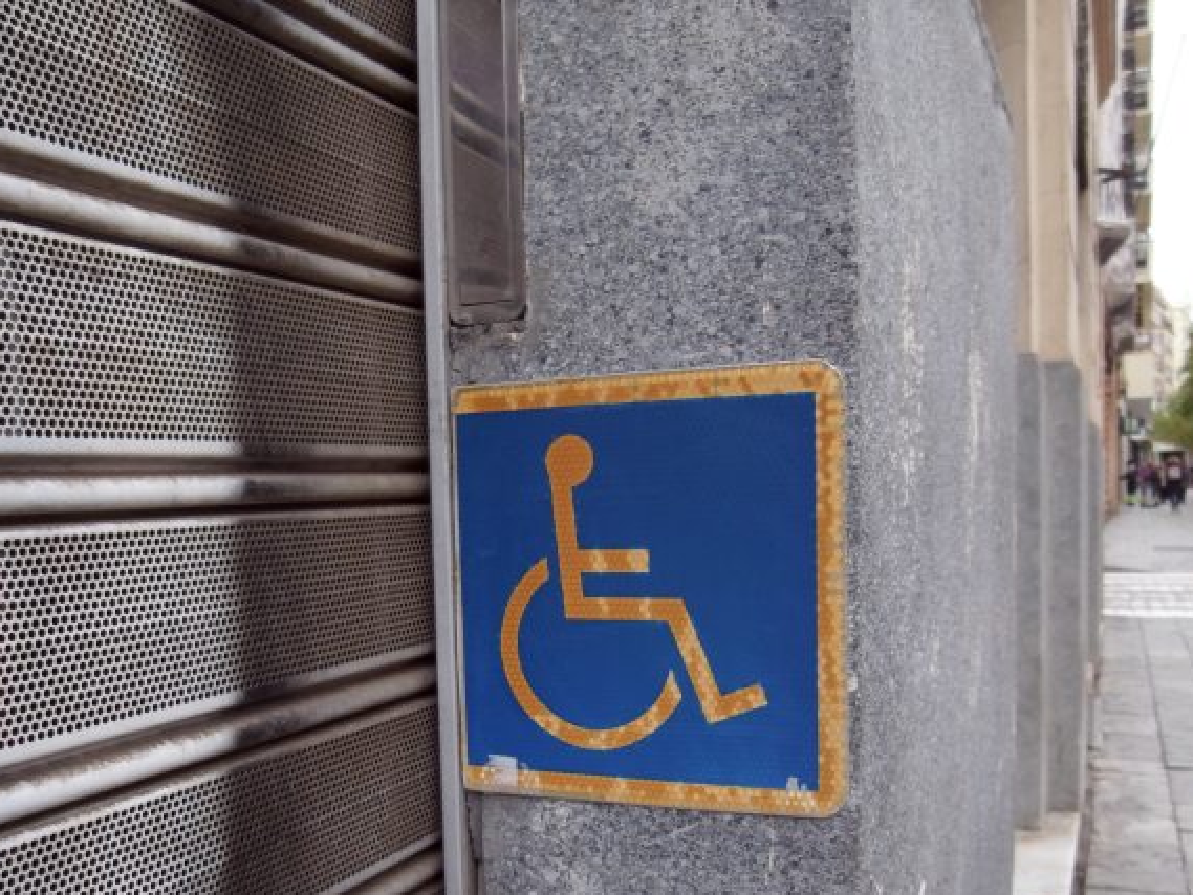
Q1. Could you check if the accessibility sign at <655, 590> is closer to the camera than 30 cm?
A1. no

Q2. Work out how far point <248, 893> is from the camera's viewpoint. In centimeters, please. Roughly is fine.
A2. Roughly 75 cm.

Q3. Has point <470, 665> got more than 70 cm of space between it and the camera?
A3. yes

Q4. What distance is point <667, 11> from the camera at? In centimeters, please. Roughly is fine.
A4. That's 80 cm.

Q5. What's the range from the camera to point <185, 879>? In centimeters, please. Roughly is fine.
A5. 72 cm from the camera.

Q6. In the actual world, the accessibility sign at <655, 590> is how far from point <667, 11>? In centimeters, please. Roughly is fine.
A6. I'd say 28 cm.

